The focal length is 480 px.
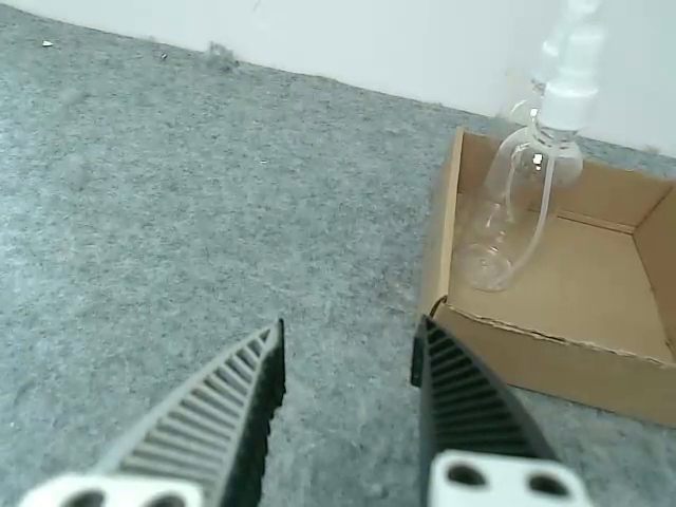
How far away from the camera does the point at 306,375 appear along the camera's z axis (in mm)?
243

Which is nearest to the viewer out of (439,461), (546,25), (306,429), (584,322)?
(439,461)

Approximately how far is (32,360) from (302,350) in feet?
0.43

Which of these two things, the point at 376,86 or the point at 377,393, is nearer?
the point at 377,393

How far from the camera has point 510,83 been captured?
447 millimetres

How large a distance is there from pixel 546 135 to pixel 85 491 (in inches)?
9.32

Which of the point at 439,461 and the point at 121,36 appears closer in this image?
the point at 439,461

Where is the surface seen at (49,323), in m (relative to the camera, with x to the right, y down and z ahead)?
(-0.147, 0.035, 0.246)

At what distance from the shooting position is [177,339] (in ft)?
0.81

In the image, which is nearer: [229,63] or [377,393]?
[377,393]

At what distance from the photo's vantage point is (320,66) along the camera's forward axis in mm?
471

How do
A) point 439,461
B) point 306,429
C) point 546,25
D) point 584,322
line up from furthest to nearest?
point 546,25
point 584,322
point 306,429
point 439,461

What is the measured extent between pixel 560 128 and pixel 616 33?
9.82 inches

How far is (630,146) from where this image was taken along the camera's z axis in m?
0.46

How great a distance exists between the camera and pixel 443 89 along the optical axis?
0.46 meters

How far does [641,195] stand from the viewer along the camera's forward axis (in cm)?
33.3

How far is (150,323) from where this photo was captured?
253mm

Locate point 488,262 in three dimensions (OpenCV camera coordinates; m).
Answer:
(0.102, 0.005, 0.317)

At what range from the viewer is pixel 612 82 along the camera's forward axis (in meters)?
0.43

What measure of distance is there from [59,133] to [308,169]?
19.0 centimetres

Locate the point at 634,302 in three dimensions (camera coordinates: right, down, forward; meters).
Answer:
(0.193, 0.030, 0.309)

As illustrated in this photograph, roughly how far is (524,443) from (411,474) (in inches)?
5.78

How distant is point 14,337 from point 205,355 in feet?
0.31
